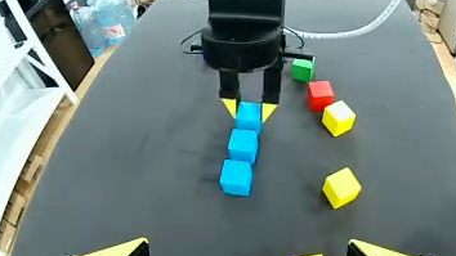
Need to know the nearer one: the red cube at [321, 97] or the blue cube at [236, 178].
The blue cube, I think.

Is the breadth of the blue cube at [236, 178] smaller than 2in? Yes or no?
yes

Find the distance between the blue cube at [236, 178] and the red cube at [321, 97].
About 6in, straight-line.

